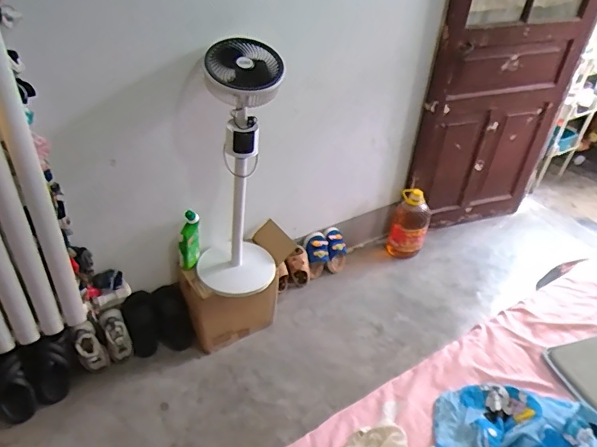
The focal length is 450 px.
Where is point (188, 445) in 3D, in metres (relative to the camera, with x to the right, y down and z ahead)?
(-0.370, 0.744, 1.531)

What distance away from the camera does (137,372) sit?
168.3cm

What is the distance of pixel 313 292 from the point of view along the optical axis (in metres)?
2.053

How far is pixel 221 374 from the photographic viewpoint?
170.8 centimetres

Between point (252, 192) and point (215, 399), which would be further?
point (252, 192)

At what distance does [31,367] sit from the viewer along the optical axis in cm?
147.9

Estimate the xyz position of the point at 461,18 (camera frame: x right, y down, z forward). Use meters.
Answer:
(0.673, -0.848, 1.888)

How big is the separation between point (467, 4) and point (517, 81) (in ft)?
1.682

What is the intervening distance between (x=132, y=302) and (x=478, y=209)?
1.964 m

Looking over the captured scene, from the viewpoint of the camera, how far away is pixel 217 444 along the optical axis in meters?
1.539

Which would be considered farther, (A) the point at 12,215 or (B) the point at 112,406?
(B) the point at 112,406

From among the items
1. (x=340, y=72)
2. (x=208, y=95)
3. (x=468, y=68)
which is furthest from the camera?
(x=468, y=68)

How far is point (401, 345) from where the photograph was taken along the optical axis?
6.209ft

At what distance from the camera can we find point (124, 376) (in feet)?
5.500

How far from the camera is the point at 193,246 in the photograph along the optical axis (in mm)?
1614

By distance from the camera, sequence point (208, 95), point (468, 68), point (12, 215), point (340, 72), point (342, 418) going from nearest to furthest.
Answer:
point (342, 418)
point (12, 215)
point (208, 95)
point (340, 72)
point (468, 68)

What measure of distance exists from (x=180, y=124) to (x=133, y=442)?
104.5 cm

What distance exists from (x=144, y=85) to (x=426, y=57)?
1.328 metres

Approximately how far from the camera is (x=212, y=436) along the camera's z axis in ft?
5.096

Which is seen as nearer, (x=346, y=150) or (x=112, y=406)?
(x=112, y=406)

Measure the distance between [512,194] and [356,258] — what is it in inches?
41.78

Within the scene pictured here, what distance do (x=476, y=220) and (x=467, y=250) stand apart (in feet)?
1.186

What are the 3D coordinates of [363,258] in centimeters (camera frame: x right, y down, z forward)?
(33.7, 18.1, 239.0)
